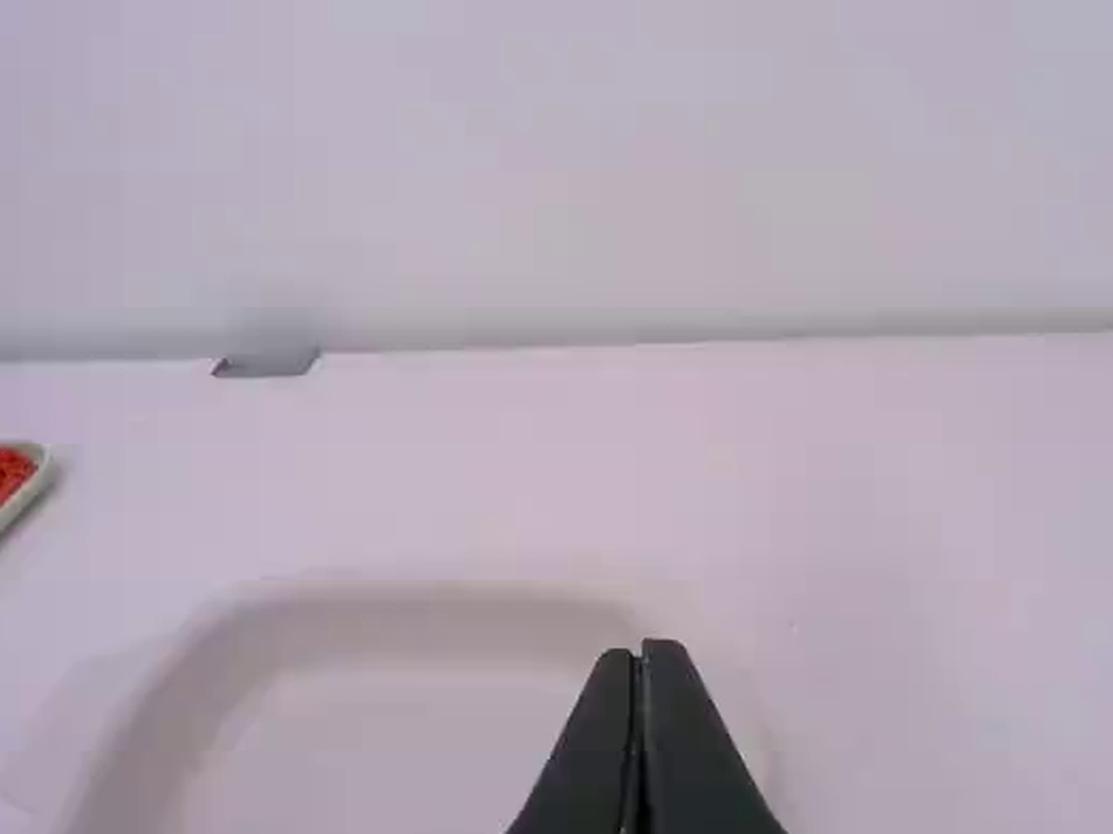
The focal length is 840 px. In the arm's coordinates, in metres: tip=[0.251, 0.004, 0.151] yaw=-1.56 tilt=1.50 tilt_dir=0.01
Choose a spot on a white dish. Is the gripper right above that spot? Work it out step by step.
White dish: pixel (361, 715)
Where the gripper would land: below the picture
Error right in the picture: about -0.110 m
Error up in the picture: about 0.147 m
Picture right, in the arm's axes = (cos(yaw), sin(yaw)) = (cos(-1.56), sin(-1.56)) = (0.011, -1.000)
Picture up, in the arm's axes = (-sin(yaw), cos(yaw)) = (1.000, 0.011)
Move = error right * picture right + error up * picture up = -0.110 * (0.011, -1.000) + 0.147 * (1.000, 0.011) = (0.146, 0.112) m
Goal = tip + move = (0.251, 0.004) + (0.146, 0.112) = (0.397, 0.116) m
Length of the move = sqrt(0.146^2 + 0.112^2) = 0.184 m
Lined up (within 0.02 m)? 0.184 >= 0.02, so no
